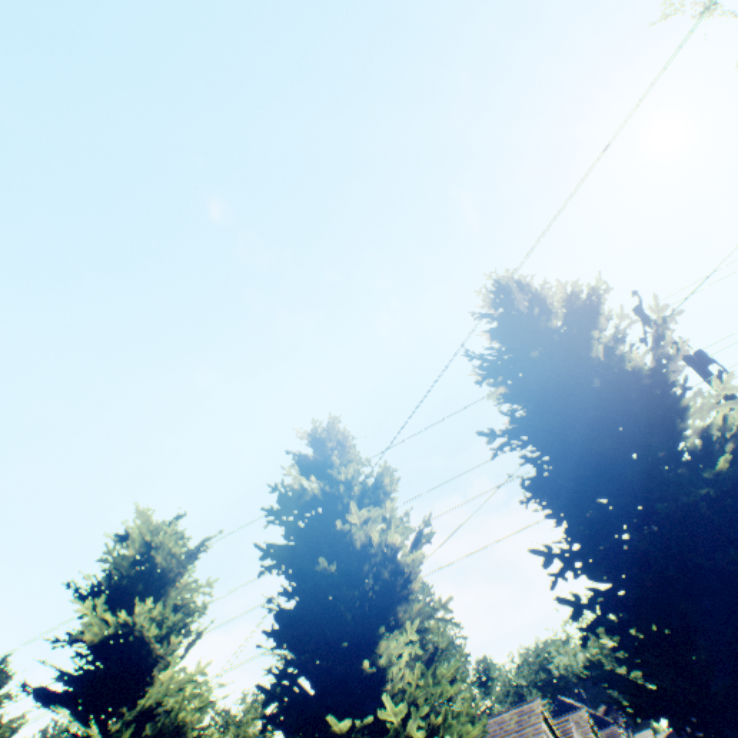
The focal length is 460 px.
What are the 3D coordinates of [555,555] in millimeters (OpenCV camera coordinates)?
(2974, 2960, 7155)

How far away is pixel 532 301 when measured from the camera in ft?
32.1

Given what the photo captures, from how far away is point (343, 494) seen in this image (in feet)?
31.3

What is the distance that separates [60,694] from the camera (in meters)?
9.43

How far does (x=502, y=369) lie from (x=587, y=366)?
2.81 m

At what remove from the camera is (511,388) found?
9597 millimetres

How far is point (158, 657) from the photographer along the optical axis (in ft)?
33.6

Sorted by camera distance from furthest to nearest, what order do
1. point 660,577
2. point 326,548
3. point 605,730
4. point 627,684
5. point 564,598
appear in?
point 605,730 > point 326,548 > point 564,598 > point 627,684 > point 660,577

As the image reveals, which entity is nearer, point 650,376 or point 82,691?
point 650,376

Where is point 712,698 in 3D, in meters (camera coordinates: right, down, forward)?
(3.95, 3.78, 5.11)

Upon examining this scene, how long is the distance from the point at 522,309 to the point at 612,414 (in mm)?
3657

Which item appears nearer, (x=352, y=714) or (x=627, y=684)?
(x=627, y=684)

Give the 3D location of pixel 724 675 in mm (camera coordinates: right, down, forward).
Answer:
(3833, 3303, 4786)

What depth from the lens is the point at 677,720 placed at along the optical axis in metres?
5.20

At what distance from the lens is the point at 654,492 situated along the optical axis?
6997 millimetres

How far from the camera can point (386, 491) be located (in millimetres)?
9942

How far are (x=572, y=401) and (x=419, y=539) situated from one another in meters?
4.43

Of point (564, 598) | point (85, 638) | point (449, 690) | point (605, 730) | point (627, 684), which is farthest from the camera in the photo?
point (605, 730)

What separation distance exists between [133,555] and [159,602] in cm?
131

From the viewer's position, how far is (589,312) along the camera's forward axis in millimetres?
8489

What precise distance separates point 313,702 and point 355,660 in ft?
4.08

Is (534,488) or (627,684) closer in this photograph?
(627,684)

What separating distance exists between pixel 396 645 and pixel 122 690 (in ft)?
21.7
